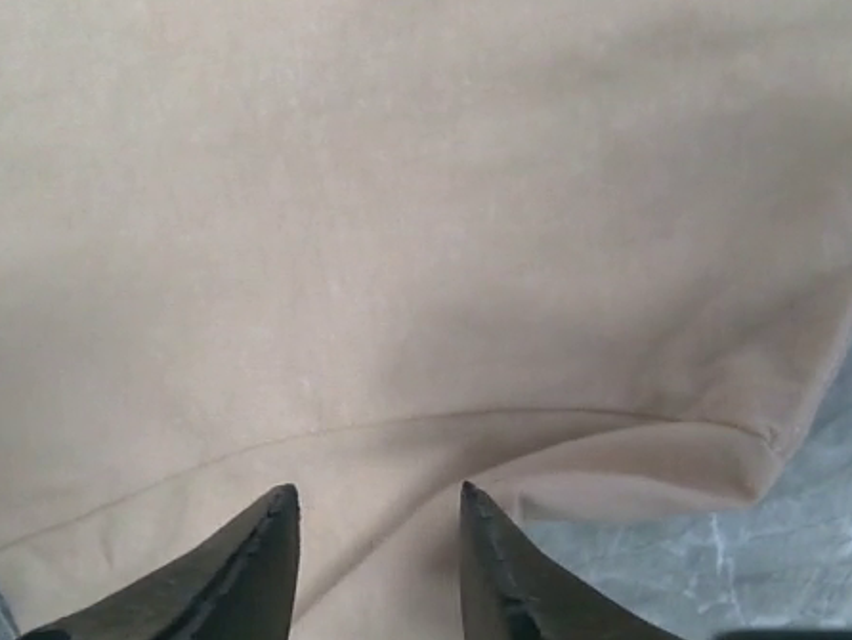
### Right or left: which way to slide the gripper toward the tan cloth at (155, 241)?
Pretty sure it's left.

### The tan cloth: how far in front of the fingers, along the direction the hand points, in centimetres?
About 6.8 cm.

